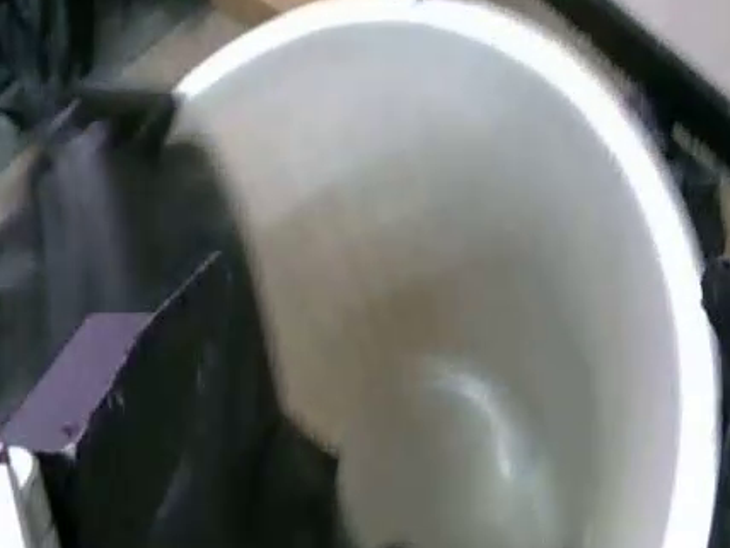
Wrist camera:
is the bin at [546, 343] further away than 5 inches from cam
Yes.
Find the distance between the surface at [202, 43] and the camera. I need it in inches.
27.4
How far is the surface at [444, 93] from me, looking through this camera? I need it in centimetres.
25.7
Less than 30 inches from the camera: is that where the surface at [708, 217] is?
Yes.
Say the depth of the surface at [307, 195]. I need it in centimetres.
30.8
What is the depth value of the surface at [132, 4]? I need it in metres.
0.712
